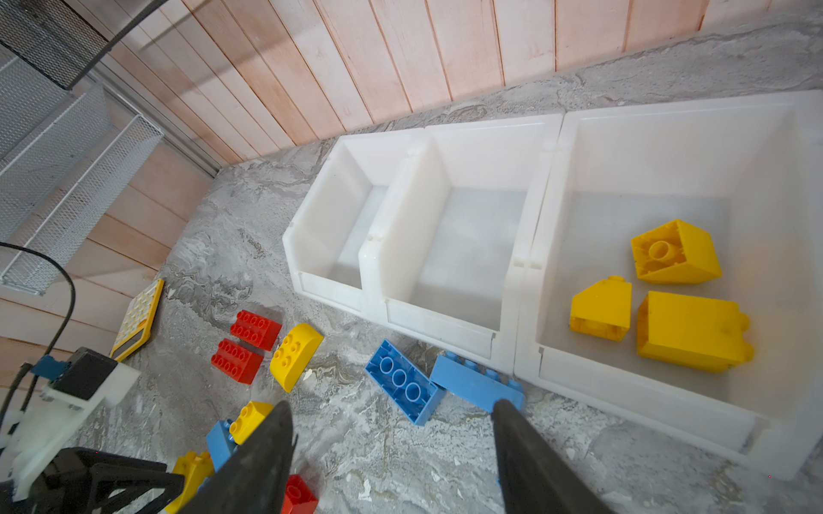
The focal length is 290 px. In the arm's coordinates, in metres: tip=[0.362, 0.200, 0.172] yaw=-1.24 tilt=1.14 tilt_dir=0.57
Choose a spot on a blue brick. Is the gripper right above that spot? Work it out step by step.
Blue brick: at (398, 377)
Where the gripper would land: (486, 443)
Gap right in the image ≈ -0.061 m
Gap up in the image ≈ 0.045 m
Image right, in the arm's axes = (cos(yaw), sin(yaw)) = (cos(-1.24), sin(-1.24)) = (0.325, -0.946)
Image up, in the arm's axes = (-sin(yaw), cos(yaw)) = (0.946, 0.325)
Move = gap right · image right + gap up · image up = -0.061 · (0.325, -0.946) + 0.045 · (0.946, 0.325) = (0.023, 0.072) m
New position = tip + move = (0.362, 0.200) + (0.023, 0.072) = (0.385, 0.272) m
Distance to move = √(0.023² + 0.072²) = 0.076 m
Lined up (within 0.02 m)? 0.076 ≥ 0.02, so no
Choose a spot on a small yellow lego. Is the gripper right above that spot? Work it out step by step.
Small yellow lego: at (292, 356)
Where the gripper would land: (486, 443)
Gap right in the image ≈ -0.182 m
Gap up in the image ≈ 0.078 m
Image right, in the arm's axes = (cos(yaw), sin(yaw)) = (cos(-1.24), sin(-1.24)) = (0.325, -0.946)
Image up, in the arm's axes = (-sin(yaw), cos(yaw)) = (0.946, 0.325)
Move = gap right · image right + gap up · image up = -0.182 · (0.325, -0.946) + 0.078 · (0.946, 0.325) = (0.015, 0.198) m
New position = tip + move = (0.362, 0.200) + (0.015, 0.198) = (0.377, 0.398) m
Distance to move = √(0.015² + 0.198²) = 0.199 m
Lined up (within 0.02 m)? 0.199 ≥ 0.02, so no
